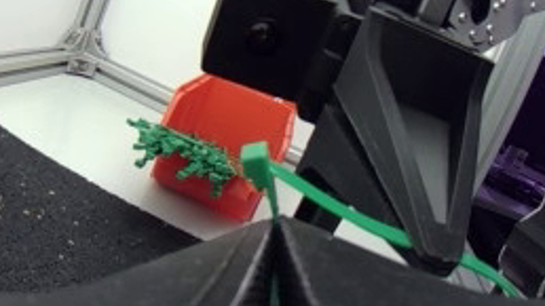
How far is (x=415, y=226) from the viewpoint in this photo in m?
0.11

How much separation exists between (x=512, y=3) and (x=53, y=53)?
71.3 cm

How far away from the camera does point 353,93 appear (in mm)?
146

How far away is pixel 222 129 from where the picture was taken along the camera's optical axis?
28.76 inches

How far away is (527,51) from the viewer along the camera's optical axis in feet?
2.38

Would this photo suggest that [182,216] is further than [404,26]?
Yes

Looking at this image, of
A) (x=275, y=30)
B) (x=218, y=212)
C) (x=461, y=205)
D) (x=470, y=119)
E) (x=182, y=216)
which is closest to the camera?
(x=461, y=205)

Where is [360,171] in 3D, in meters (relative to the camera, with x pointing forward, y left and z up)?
(0.137, -0.025, -0.006)

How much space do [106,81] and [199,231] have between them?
17.46 inches

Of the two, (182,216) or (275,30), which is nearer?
(275,30)

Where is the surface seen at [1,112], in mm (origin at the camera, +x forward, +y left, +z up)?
(550, 352, 44)

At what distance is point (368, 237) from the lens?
69.1 cm

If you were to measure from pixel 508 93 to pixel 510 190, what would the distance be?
3.068 ft

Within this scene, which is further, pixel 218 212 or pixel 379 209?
pixel 218 212

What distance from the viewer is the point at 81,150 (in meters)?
0.56

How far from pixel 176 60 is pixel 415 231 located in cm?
78.7

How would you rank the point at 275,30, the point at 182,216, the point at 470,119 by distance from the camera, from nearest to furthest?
1. the point at 470,119
2. the point at 275,30
3. the point at 182,216

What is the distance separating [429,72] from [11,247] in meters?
0.33

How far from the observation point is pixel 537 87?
1676 millimetres

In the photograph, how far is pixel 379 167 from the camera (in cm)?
12.6

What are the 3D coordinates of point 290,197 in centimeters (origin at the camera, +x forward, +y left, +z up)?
(71.5, -2.7, -6.7)

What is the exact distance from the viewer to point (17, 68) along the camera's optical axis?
64.4 centimetres

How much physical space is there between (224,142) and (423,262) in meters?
0.64
